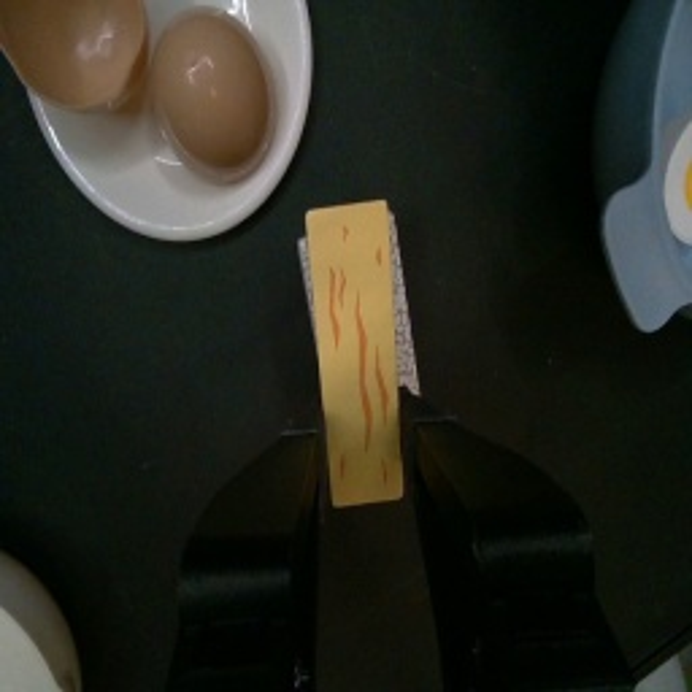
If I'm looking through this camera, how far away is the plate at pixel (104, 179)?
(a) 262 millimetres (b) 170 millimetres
(b)
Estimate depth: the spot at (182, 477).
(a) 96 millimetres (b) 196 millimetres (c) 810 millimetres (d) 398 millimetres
(b)
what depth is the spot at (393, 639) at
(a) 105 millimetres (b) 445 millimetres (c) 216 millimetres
(c)
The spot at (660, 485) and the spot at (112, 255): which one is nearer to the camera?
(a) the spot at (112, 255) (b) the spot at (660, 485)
(a)
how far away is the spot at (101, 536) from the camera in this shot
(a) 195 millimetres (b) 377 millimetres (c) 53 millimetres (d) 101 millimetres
(a)
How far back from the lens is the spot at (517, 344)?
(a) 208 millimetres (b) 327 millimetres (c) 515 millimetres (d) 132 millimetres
(a)
